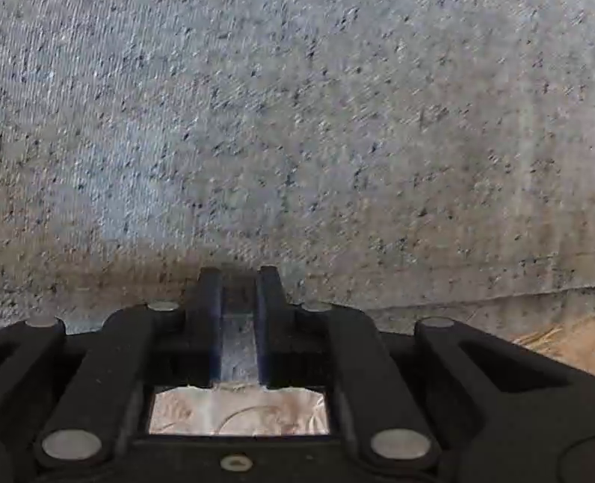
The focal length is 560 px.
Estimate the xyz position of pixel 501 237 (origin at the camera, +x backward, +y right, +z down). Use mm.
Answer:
(-152, 59, 0)

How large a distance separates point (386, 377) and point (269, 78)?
7.9cm

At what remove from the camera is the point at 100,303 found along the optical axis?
5.09 inches

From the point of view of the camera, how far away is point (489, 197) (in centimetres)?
14.9

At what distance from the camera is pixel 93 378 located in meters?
0.076

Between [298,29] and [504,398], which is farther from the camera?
[298,29]

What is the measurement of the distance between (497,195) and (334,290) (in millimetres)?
54

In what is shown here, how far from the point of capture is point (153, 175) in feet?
0.415

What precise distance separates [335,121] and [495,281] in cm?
6.7

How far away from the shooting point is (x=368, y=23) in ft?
0.433

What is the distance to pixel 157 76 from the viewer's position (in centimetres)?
12.2

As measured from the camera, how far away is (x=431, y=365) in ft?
0.297

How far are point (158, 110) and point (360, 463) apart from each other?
0.305 feet

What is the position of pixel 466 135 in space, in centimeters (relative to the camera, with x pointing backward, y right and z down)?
(-14.4, 4.7, -2.8)

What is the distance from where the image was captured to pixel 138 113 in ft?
0.401

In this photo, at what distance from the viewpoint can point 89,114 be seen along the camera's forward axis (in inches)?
4.71

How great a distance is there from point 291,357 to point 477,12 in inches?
4.18

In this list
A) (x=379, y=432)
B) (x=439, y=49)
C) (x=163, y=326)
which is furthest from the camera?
(x=439, y=49)

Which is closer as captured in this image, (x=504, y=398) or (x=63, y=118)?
(x=504, y=398)

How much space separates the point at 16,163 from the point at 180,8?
0.054 meters

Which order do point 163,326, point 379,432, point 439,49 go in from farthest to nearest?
point 439,49 > point 163,326 > point 379,432

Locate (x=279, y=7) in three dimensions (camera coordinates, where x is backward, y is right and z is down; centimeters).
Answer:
(-12.5, -0.4, -5.7)

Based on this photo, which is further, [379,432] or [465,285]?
[465,285]
